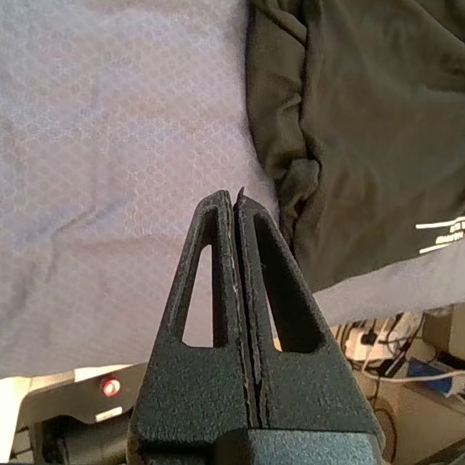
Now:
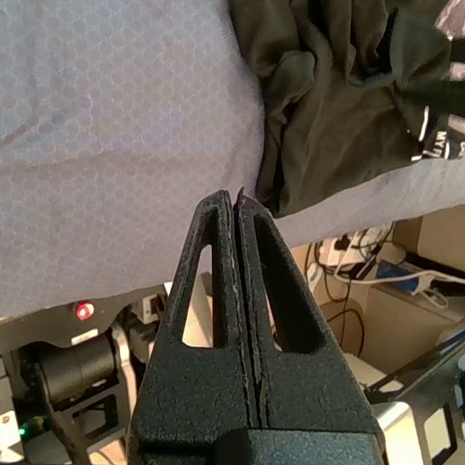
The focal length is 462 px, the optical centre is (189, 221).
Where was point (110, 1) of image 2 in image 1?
[157, 122]
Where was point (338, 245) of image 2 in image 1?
[364, 339]
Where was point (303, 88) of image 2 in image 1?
[309, 189]
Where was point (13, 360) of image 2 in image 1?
[37, 434]
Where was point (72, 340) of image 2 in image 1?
[96, 417]
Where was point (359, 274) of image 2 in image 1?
[388, 371]
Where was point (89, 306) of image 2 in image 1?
[115, 383]
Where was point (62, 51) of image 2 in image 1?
[119, 158]
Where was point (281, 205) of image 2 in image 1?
hidden
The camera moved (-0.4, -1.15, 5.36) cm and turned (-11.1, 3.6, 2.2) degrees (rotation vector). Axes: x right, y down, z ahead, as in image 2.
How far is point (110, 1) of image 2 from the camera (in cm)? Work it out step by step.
Match in image 1: (157, 122)
Lens distortion: small
Corrected for the turn = (157, 122) rotated by (11.1, -3.6, -2.2) degrees = (119, 24)
Shift in y = 24 − 1 = 23 px
Pixels from centre = 24 − 221 = -197 px
Depth = (focal length × move down − pixels from centre × move ahead) ÷ shift = (462 × (-1.15) − (-197) × 5.36) ÷ 23 = (-531.3 − (-1055.92)) ÷ 23 = 524.62 ÷ 23 = 22.8 cm
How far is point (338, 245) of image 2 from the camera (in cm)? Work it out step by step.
Match in image 1: (364, 339)
Lens distortion: small
Corrected for the turn = (364, 339) rotated by (11.1, -3.6, -2.2) degrees = (330, 240)
Shift in x = 330 − 338 = -8 px, too small to triangulate
Estimated depth ≈ 134.6 cm
